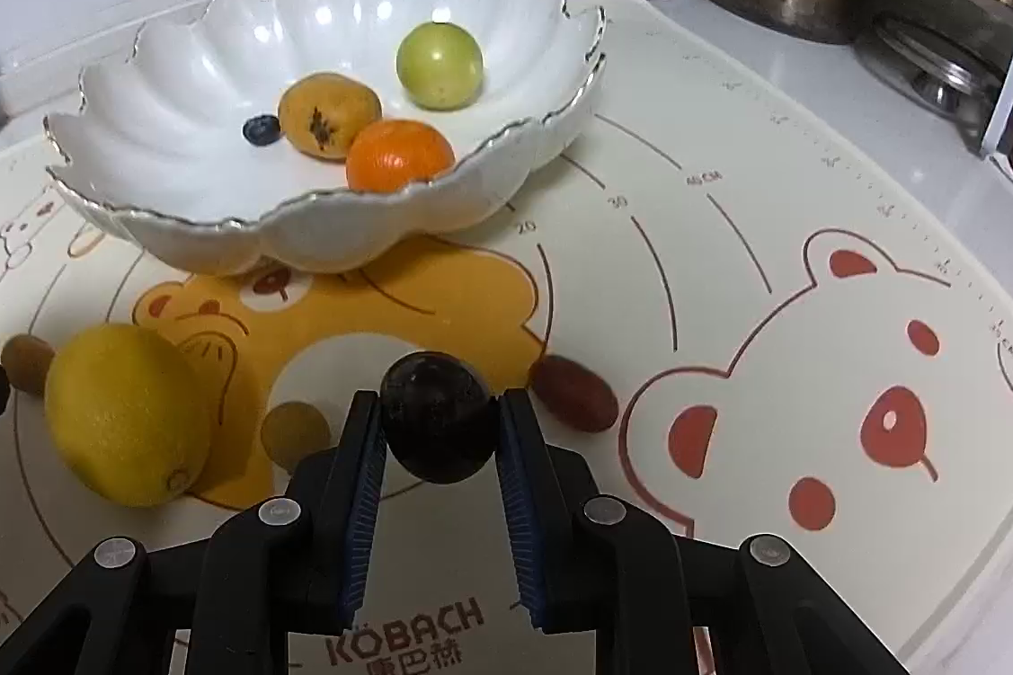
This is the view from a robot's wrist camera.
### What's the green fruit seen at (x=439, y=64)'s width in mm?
48

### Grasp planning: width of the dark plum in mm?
24

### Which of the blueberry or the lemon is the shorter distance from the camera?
lemon

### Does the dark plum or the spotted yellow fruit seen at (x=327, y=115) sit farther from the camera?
spotted yellow fruit

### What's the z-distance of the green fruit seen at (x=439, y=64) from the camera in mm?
281

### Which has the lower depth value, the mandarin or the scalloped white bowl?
mandarin

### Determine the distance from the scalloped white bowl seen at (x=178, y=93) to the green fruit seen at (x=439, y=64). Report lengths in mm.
170

